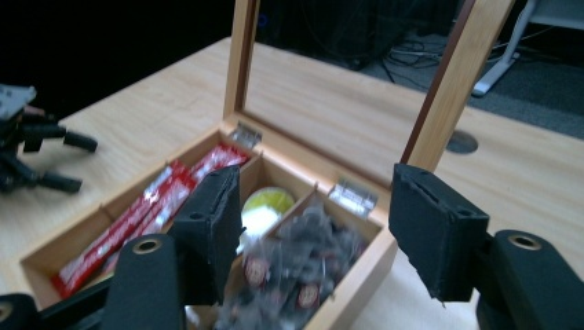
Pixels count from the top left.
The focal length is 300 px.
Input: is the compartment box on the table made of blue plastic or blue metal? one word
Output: Neither
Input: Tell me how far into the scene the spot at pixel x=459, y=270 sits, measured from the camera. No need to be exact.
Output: Estimated at 72 mm.
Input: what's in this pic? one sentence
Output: A dark two-fingered gripper is over an open wooden box on a light wood table, with red packets, a round yellow-green and white item, and a pile of greyish wrapped packets in its compartments.
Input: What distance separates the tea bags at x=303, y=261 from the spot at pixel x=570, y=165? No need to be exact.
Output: approx 350 mm
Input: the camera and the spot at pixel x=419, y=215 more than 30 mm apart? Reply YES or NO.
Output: YES
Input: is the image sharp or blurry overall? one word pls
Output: Blurry
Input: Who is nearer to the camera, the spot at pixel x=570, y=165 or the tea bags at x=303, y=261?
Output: It's the tea bags at x=303, y=261.
